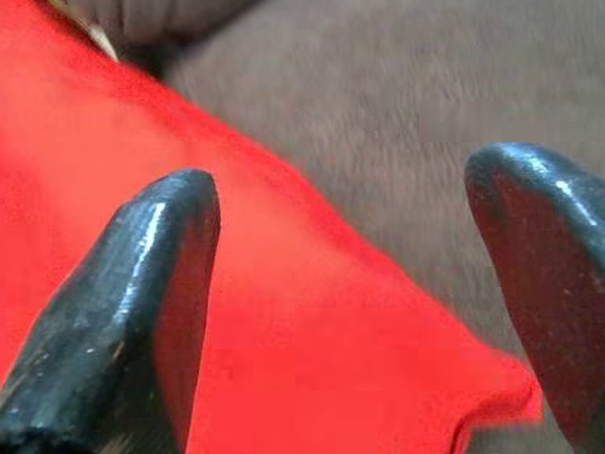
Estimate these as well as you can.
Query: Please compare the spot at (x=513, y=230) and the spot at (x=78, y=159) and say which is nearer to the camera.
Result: the spot at (x=513, y=230)
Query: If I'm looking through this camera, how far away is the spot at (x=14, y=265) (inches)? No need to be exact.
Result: 9 inches
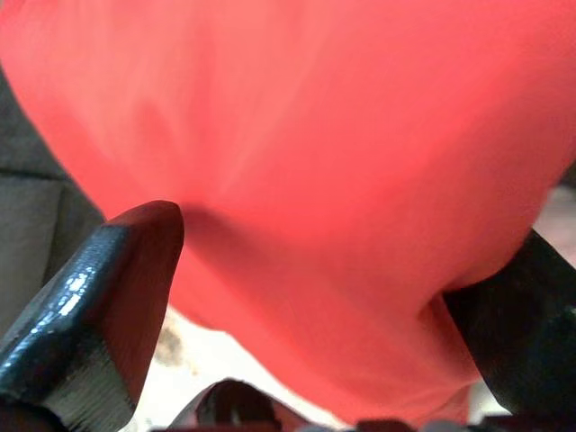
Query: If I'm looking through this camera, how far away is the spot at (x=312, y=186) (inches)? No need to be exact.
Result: 3 inches
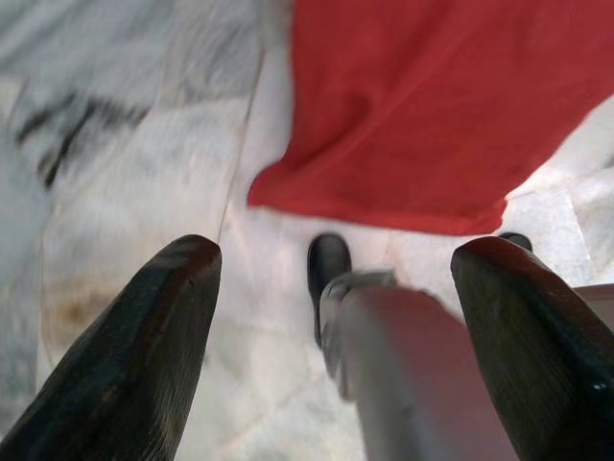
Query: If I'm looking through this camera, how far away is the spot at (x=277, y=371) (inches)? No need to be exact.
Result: 25 inches
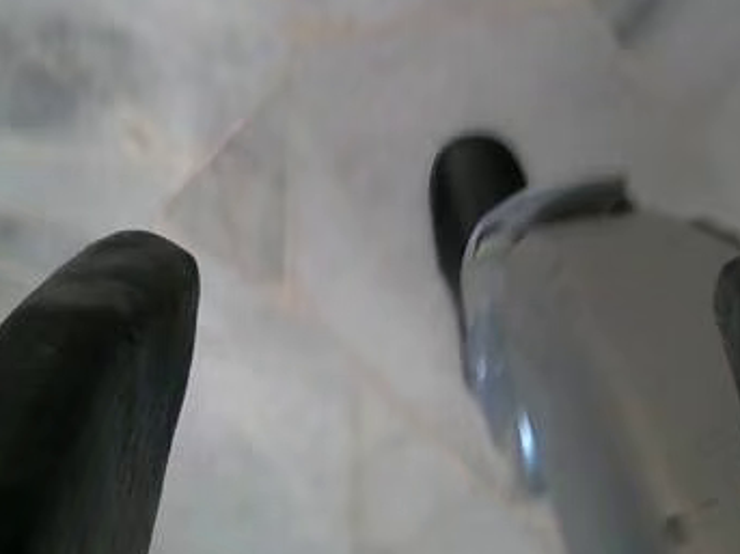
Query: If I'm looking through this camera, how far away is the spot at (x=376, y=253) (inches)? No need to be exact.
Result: 24 inches
